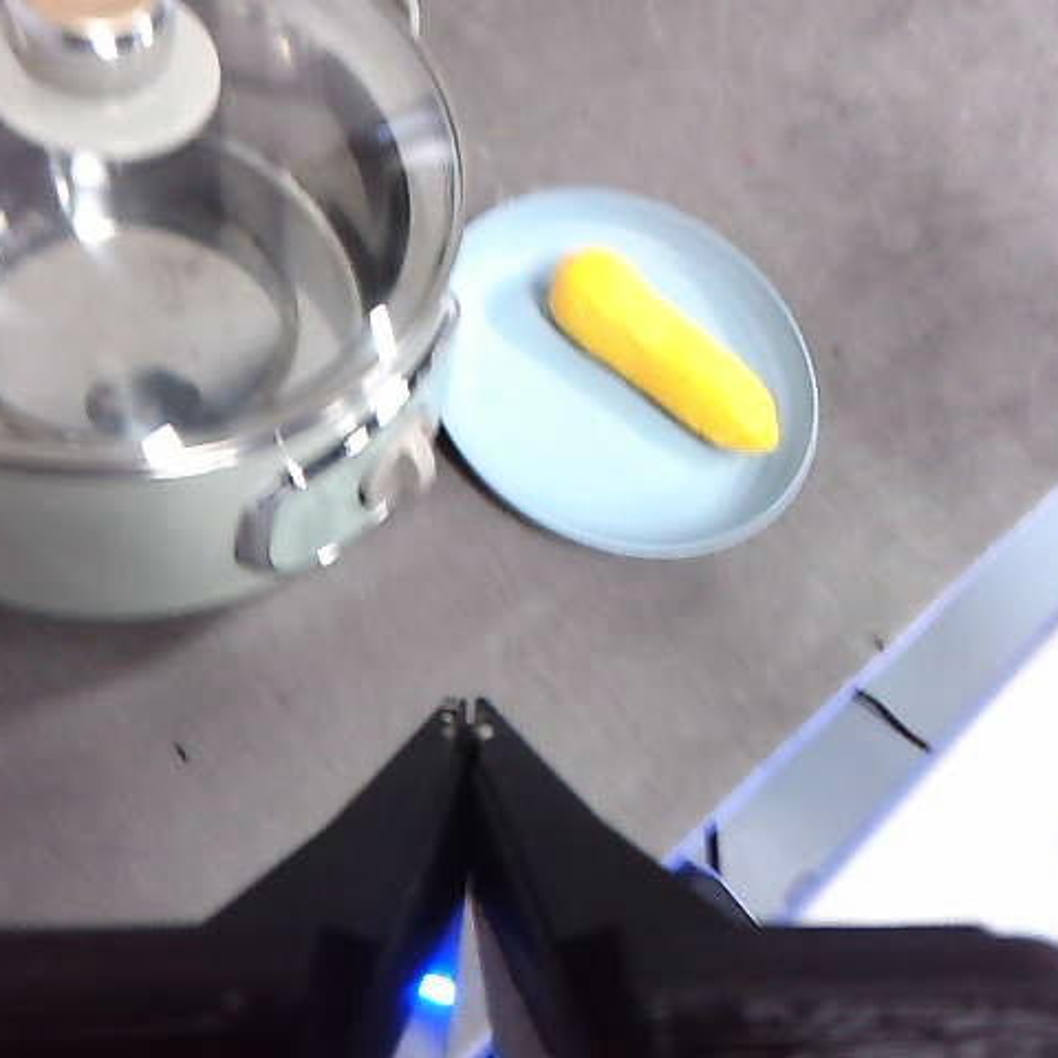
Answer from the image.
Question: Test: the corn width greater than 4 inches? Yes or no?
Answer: No

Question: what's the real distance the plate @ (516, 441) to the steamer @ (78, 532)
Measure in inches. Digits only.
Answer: 8.5

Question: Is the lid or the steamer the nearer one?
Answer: steamer

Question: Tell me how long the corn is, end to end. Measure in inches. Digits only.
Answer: 5.4

